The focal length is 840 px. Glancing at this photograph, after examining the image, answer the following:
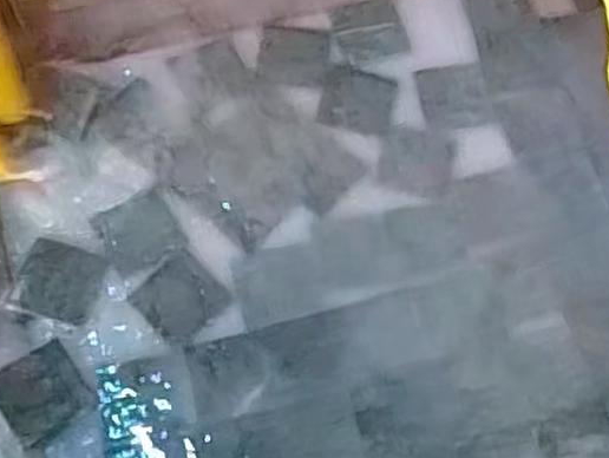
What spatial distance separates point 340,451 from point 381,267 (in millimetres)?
113

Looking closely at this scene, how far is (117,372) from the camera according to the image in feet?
1.641

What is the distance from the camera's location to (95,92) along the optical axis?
55.4cm

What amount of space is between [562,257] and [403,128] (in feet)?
0.429

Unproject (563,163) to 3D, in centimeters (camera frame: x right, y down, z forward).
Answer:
(16.7, -4.2, 54.1)

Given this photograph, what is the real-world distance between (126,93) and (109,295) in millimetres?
135

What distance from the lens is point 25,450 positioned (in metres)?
0.481

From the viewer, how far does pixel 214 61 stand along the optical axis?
0.563 m

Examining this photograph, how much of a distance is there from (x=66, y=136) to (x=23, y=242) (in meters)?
0.075

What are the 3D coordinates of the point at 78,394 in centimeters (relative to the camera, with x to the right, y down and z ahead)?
(-13.2, 9.7, 49.5)

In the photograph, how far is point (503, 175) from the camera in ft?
1.773

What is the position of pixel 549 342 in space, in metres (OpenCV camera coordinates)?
(0.148, 0.069, 0.508)

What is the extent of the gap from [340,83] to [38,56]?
0.199 metres

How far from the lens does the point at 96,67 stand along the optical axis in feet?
1.835

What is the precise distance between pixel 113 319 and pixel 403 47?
0.259 metres

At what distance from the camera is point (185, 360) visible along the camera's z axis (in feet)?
1.655

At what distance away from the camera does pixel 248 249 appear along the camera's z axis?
524 mm

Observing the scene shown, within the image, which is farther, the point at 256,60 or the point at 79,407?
the point at 256,60

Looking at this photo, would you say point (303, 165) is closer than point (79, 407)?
No

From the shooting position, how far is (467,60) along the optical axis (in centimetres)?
56.3

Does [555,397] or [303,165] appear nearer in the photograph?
[555,397]
